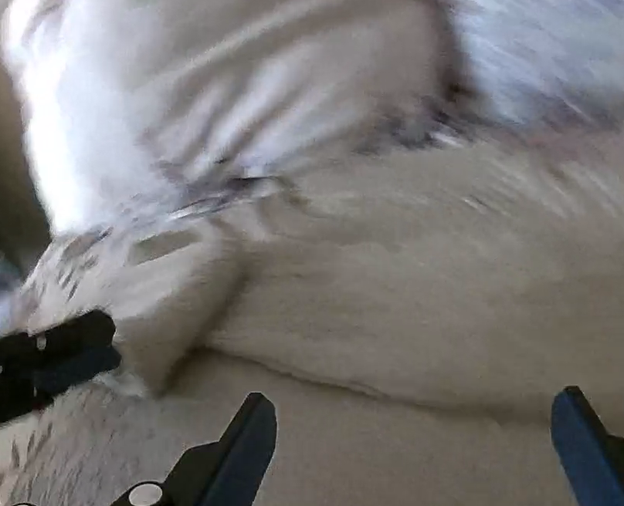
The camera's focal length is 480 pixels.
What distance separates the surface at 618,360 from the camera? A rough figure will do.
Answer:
approx. 16 centimeters
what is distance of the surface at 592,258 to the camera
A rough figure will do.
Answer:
approx. 20 centimeters
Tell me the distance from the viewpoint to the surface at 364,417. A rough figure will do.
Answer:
approx. 20 centimeters
